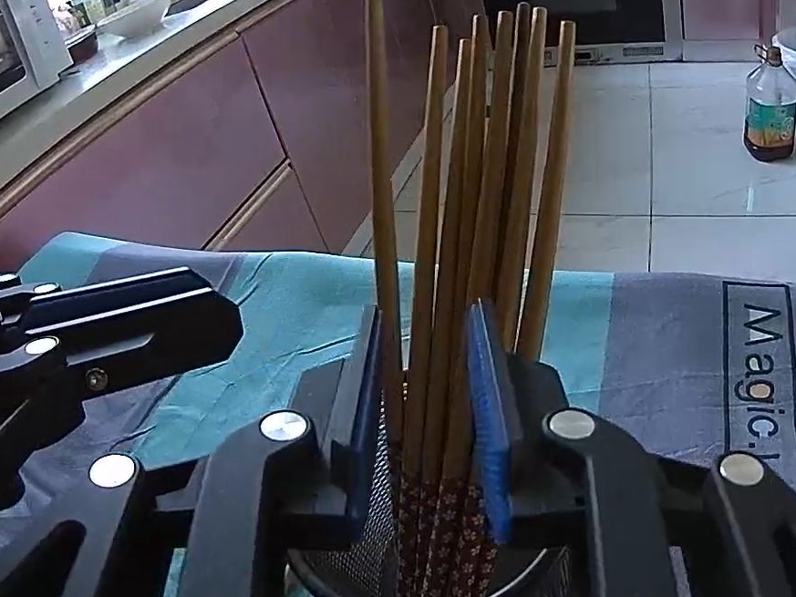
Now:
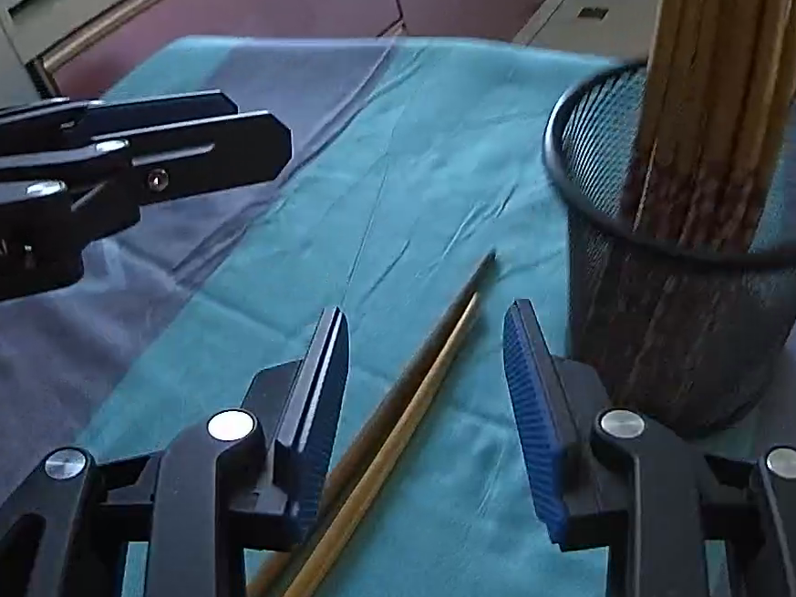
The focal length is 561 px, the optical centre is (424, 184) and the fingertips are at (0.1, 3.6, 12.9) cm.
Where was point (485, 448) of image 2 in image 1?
out of view
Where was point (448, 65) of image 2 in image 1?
[281, 284]
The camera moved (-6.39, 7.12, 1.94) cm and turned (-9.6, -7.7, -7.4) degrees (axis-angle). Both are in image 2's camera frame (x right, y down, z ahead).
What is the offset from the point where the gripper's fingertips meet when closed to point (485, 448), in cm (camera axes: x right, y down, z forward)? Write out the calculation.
In image 1: out of view, so can't triangulate
Depth ≈ 17.7 cm
Right of the camera ≈ 2.1 cm
Down from the camera ≈ 9.1 cm
Offset = (right, down, depth) - fingertips = (2.1, 9.1, 17.7) - (0.1, 3.6, 12.9) = (2.0, 5.5, 4.8) cm
Between the fingers? no
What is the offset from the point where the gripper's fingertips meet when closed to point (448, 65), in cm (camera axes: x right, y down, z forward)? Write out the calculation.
In image 1: (281, 284)
Lens distortion: small
With the camera's turn undone = (281, 284) rotated by (9.6, 7.7, 7.4) degrees = (355, 174)
Parallax in y = 174 - 65 = 109 px
Pixels from centre = 174 - 184 = -10 px
Depth = (focal length * move down - pixels from centre * move ahead) / parallax = (561 * 7.12 - (-10) * 1.94) / 109 = (3994.32 - (-19.4)) / 109 = 4013.72 / 109 = 36.8 cm
Right of the camera ≈ 1.6 cm
Down from the camera ≈ -8.0 cm
Offset = (right, down, depth) - fingertips = (1.6, -8.0, 36.8) - (0.1, 3.6, 12.9) = (1.5, -11.6, 23.9) cm
Between the fingers? no
